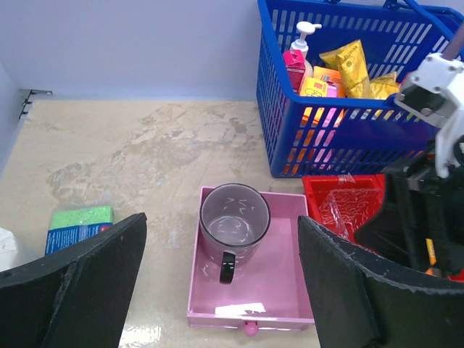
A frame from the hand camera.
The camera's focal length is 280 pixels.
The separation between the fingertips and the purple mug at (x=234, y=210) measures 27 centimetres.
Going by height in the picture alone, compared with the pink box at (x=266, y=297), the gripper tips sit higher.
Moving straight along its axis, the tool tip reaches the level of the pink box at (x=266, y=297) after 5 centimetres.
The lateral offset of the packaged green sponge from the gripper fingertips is 19 centimetres left.
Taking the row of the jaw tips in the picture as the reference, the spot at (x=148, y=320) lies below it.
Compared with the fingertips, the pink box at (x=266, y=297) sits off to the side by 5 centimetres right.
